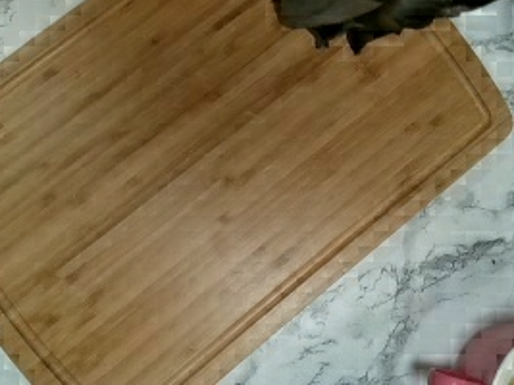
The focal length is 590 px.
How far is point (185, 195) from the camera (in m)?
0.450
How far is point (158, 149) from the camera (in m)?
0.456
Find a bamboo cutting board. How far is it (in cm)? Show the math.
Location: (205, 174)
Endpoints: (88, 1), (312, 299)
Span in pixels = sqrt((312 - 88)**2 + (299 - 1)**2) = 373 px
Physical span ~ 29.2 cm
Depth = focal length * physical span / span in pixels = 590 * 29.2 / 373 = 46.2 cm
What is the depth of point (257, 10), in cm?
47.6
